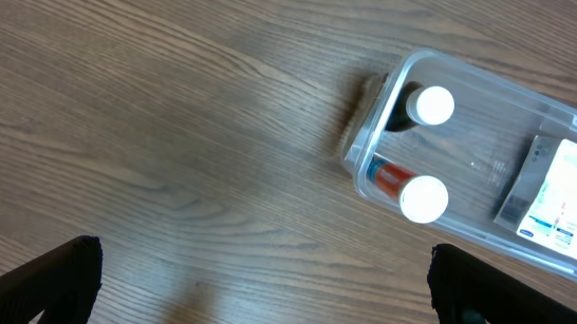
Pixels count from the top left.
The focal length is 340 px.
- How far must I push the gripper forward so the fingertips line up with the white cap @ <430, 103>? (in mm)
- 172 millimeters
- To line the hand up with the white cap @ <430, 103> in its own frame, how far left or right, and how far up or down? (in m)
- Right 0.126 meters, down 0.021 meters
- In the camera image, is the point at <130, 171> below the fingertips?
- No
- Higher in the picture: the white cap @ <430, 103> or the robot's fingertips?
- The white cap @ <430, 103>
